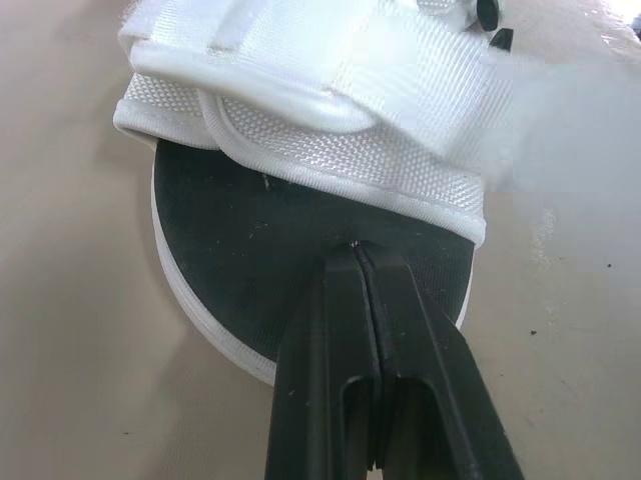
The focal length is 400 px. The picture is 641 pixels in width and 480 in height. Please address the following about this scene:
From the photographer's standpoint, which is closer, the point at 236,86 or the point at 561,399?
the point at 236,86

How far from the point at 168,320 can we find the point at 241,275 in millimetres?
27

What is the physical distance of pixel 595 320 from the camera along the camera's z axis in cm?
12.4

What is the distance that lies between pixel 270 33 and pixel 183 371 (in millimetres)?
85

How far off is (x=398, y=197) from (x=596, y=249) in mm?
87

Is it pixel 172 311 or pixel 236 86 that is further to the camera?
pixel 172 311

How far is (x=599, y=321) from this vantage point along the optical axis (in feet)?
0.405

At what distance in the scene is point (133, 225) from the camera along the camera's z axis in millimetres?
125

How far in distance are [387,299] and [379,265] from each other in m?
0.011

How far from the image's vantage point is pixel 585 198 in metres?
0.157

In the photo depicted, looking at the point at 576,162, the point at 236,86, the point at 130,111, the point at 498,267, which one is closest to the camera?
the point at 236,86

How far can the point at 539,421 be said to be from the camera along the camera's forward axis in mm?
103

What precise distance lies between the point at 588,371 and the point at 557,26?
24.3 cm

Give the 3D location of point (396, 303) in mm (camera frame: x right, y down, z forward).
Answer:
(12, 11, 65)

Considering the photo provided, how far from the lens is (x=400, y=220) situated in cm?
11.1

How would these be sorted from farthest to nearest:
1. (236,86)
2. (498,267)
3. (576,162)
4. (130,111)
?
(576,162)
(498,267)
(130,111)
(236,86)

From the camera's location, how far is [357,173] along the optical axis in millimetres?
105

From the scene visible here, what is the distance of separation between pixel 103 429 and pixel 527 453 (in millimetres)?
104

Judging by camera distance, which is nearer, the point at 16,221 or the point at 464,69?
the point at 464,69

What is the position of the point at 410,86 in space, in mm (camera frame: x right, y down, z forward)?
(21, -37, 93)

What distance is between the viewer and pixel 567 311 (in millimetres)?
124

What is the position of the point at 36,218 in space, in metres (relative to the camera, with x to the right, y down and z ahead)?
(-0.092, -0.007, 0.125)

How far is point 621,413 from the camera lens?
0.350 feet
